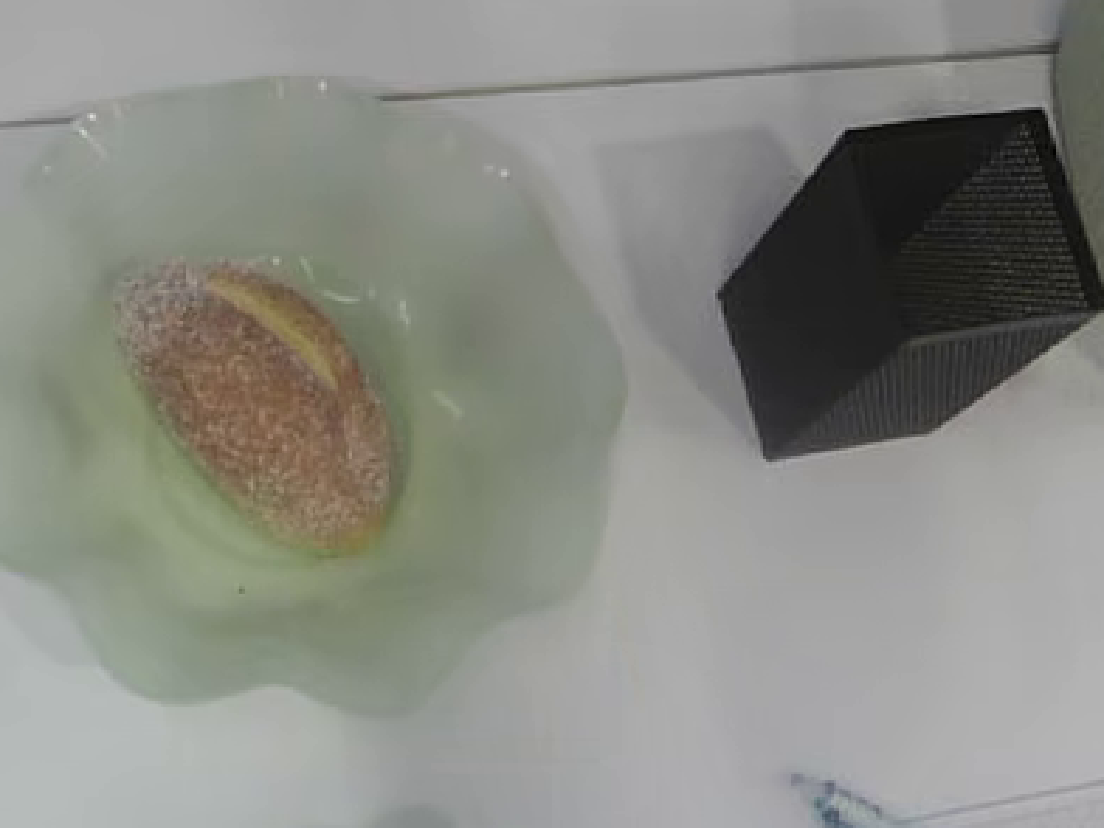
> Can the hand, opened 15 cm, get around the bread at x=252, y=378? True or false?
True
